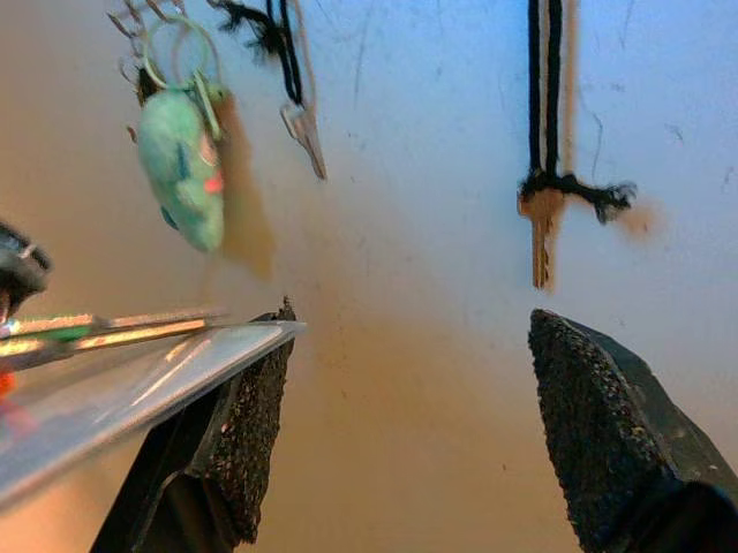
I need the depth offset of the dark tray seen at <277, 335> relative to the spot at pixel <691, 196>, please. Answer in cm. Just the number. not in view
